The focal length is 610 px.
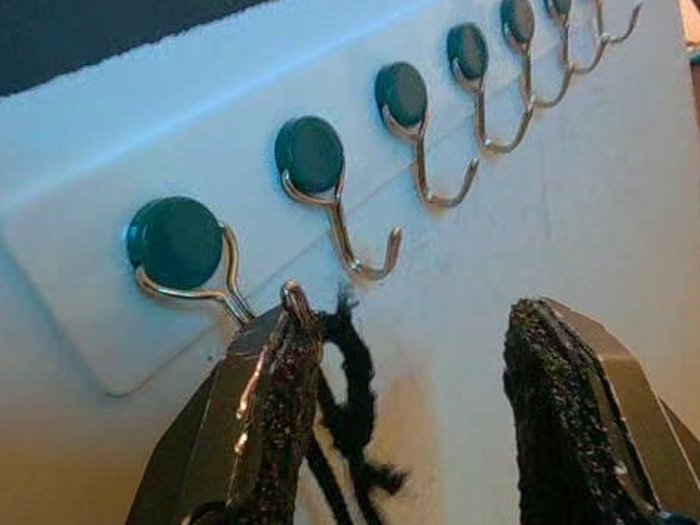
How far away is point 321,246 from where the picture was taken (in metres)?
0.146

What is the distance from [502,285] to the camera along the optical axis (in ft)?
0.702

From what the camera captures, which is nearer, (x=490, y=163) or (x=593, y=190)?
(x=490, y=163)

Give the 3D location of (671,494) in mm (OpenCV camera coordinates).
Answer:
(35, 25, 66)

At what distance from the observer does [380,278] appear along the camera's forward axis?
163 millimetres

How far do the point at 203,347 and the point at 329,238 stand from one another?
4.4 cm

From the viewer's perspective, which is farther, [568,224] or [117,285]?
[568,224]

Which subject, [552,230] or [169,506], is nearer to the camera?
[169,506]

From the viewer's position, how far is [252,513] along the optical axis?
0.232ft

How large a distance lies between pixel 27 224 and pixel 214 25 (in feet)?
0.188

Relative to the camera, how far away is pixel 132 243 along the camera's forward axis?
10.9cm

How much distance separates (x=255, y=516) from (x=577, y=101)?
244 millimetres

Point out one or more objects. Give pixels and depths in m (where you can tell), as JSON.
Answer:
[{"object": "end hook", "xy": [177, 248], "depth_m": 0.113}, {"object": "black cord", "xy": [346, 405]}]

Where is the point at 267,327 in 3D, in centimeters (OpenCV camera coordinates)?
(-1.3, 1.0, 9.4)

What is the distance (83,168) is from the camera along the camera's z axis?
104 mm

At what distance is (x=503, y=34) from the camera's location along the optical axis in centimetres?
21.7

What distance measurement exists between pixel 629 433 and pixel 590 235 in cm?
21.5

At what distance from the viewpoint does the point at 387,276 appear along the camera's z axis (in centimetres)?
16.5
